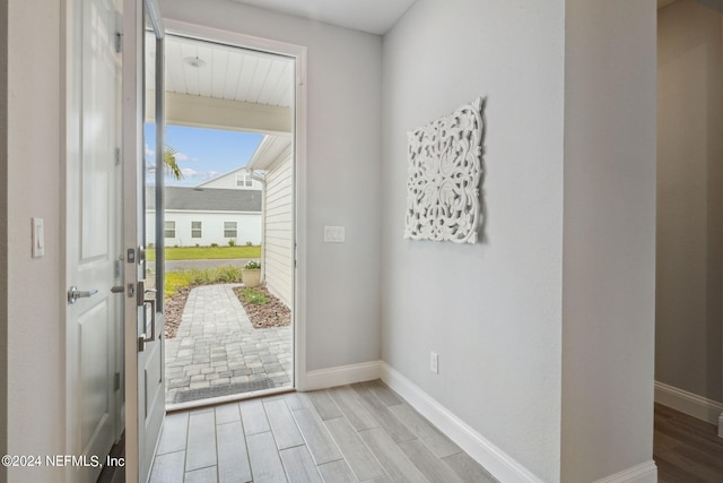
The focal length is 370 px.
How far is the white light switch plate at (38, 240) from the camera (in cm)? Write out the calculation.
Edge pixels: (38, 217), (37, 258)
Physical span ≈ 11.8 cm
Apparent span = √((38 - 37)² + (258 - 217)²) = 41 px
Depth = focal length · physical span / apparent span = 370 · 11.8 / 41 = 106.5 cm
